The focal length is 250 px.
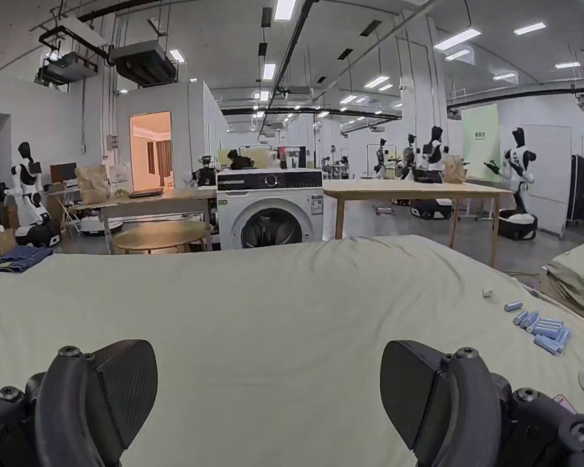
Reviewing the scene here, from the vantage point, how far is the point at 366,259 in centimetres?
81.1

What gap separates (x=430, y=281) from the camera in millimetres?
638

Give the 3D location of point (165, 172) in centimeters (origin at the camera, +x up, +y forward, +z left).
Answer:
(171.7, 643.2, 356.0)

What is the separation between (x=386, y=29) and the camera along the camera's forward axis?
5704 millimetres

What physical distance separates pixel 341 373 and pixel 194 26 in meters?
8.224

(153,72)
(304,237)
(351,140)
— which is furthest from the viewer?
(351,140)

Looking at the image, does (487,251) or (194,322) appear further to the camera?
(487,251)

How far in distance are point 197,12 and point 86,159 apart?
15.454 feet

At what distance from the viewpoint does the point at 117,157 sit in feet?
17.025

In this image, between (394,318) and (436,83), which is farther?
(436,83)

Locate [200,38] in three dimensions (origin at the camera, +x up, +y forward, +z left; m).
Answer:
(6.079, 5.970, 2.695)

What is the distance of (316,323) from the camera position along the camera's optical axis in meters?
0.491

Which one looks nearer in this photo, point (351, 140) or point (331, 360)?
point (331, 360)

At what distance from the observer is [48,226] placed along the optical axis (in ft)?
7.843

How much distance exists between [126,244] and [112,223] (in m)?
2.455

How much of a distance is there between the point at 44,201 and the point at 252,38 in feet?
24.371

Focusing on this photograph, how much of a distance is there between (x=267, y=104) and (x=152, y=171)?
4373 mm

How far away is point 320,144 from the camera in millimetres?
7898

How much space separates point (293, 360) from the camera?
0.390 meters

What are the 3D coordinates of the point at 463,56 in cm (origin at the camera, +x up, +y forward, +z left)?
(555.2, 564.6, -569.5)

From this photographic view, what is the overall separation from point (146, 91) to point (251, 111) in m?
3.564

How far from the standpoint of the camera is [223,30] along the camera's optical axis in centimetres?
573.7

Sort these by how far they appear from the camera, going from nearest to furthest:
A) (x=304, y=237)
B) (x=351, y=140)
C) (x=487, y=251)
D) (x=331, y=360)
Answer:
1. (x=331, y=360)
2. (x=304, y=237)
3. (x=487, y=251)
4. (x=351, y=140)
